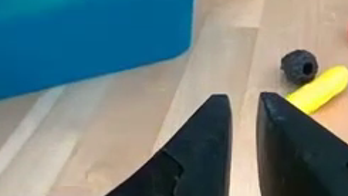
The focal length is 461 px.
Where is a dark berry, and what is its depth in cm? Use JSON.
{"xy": [308, 75], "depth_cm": 30.3}
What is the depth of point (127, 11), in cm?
31.8
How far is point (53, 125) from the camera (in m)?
0.294
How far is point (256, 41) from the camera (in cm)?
35.8
